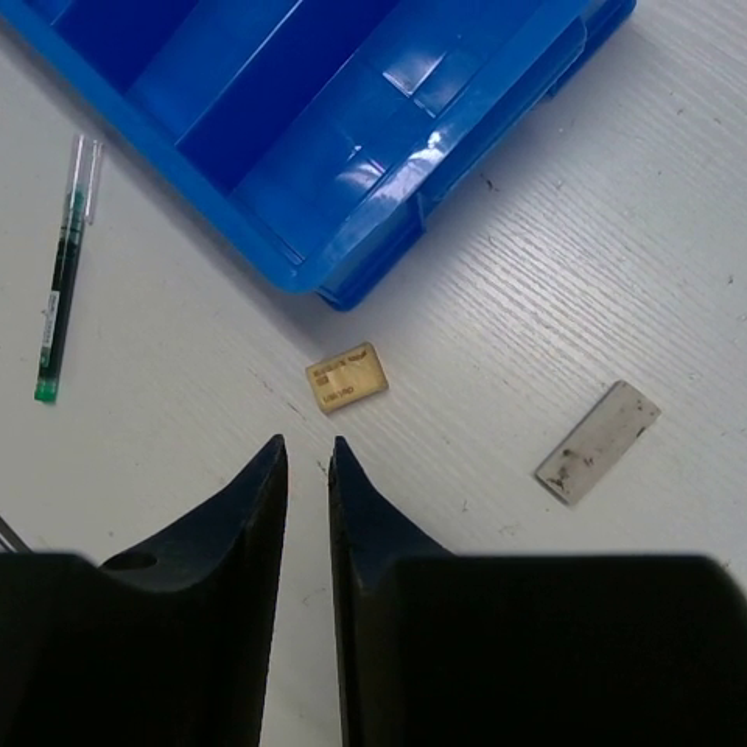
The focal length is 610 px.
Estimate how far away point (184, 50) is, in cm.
30.9
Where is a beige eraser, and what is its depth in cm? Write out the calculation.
Position in the image: (347, 378)
Endpoints: (313, 391), (379, 365)
Span in pixels = sqrt((379 - 313)^2 + (391 - 365)^2) = 71 px
Actual span ≈ 3.3 cm
Distance = focal length * actual span / span in pixels = 610 * 3.3 / 71 = 28.4 cm
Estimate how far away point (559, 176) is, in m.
0.271
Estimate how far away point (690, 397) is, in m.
0.256
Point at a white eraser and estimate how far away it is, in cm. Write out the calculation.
Position in the image: (596, 444)
Endpoints: (553, 492), (642, 394)
Span in pixels = sqrt((642 - 553)^2 + (492 - 394)^2) = 132 px
Actual span ≈ 5.5 cm
Distance = focal length * actual span / span in pixels = 610 * 5.5 / 132 = 25.4 cm
